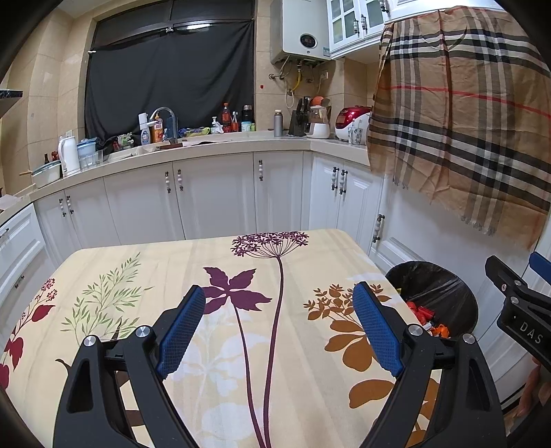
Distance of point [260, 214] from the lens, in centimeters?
126.7

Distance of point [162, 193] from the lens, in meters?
1.005

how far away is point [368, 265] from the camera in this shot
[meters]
0.372

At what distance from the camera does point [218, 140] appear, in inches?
56.1

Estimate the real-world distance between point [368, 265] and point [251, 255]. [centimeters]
22.8

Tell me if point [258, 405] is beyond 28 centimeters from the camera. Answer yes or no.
no

